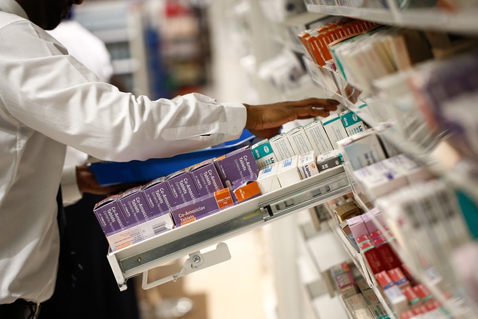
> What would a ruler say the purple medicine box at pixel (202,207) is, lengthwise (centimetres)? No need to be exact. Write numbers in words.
eleven centimetres
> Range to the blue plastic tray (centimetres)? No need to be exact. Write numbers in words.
one hundred thirty-six centimetres
